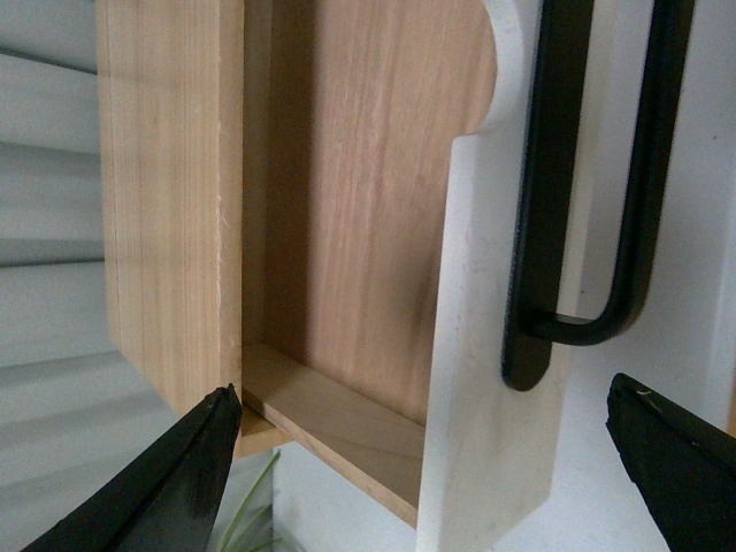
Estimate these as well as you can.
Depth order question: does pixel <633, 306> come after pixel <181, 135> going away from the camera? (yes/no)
No.
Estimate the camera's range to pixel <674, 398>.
0.259 m.
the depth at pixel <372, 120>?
0.245 m.
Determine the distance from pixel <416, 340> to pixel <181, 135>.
0.160 m.
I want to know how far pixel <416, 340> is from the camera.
0.230 m.
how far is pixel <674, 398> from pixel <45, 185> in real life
0.514 m.
